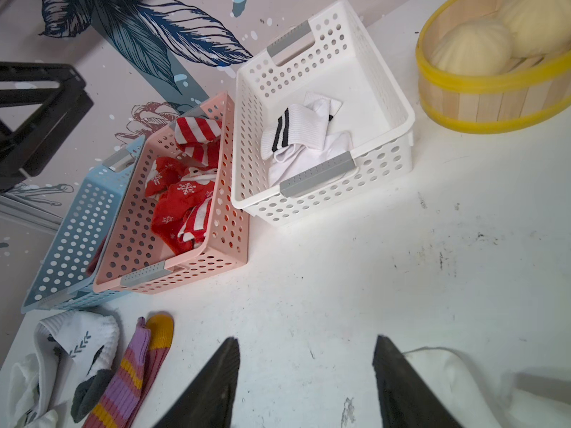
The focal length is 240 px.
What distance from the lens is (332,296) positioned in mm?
261

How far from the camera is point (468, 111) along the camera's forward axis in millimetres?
236

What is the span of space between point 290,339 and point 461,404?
157 millimetres

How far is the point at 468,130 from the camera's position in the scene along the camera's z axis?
0.253 metres

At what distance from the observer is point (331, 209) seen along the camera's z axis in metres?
0.309

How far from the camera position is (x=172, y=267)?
29.6 cm

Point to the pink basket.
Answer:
(182, 270)

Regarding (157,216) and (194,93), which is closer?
(157,216)

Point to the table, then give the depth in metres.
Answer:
(443, 259), 0.220 metres

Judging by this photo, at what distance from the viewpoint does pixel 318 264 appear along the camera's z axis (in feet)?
0.937

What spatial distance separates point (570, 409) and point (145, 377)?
0.424 meters

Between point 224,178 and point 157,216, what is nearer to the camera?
point 224,178

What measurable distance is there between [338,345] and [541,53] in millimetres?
331

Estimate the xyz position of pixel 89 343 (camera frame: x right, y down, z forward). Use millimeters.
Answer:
(-322, 200, 426)

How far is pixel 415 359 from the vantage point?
0.652 ft

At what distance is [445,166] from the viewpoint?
25.4 cm

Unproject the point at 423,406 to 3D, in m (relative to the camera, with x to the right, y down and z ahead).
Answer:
(0.035, 0.045, 0.058)

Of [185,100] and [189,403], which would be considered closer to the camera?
[189,403]

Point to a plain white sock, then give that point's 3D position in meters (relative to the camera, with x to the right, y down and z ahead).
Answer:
(461, 382), at (0.137, 0.122, 0.177)

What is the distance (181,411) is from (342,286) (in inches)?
8.52
